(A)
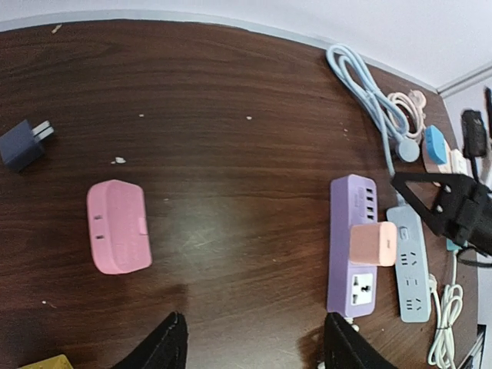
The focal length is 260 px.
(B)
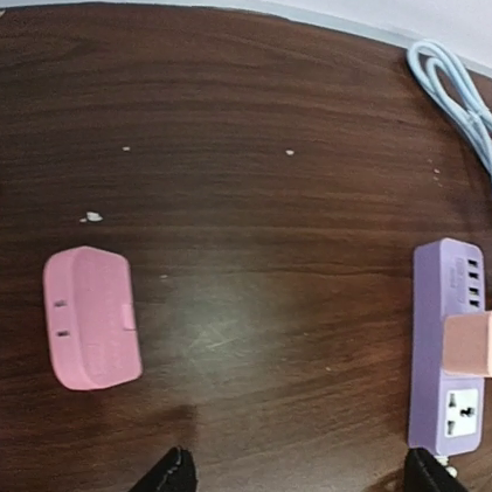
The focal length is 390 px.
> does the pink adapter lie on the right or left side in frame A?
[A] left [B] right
A
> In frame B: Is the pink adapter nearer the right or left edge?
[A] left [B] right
A
